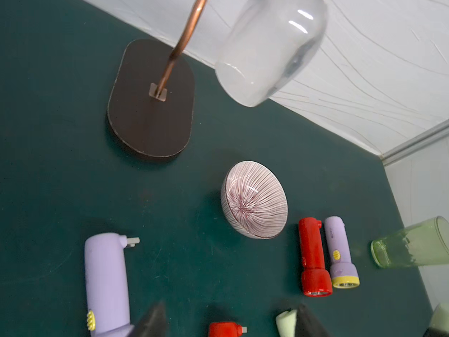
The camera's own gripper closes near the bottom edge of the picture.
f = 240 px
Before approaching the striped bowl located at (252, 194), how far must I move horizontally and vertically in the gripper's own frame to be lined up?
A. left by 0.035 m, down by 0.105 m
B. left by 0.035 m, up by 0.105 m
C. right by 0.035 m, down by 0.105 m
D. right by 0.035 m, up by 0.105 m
C
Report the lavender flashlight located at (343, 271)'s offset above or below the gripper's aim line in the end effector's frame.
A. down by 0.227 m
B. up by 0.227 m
A
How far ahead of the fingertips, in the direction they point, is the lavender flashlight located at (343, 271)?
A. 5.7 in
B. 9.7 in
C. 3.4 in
B
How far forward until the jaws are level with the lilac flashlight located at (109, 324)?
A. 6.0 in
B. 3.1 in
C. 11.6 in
B
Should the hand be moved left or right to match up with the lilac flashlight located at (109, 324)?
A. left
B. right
A
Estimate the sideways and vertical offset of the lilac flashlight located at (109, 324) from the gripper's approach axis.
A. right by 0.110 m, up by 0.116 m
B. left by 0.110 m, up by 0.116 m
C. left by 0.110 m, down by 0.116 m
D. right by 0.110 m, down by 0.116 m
C
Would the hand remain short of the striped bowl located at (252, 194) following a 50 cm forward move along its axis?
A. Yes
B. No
B
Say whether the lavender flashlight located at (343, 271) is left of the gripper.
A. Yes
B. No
B
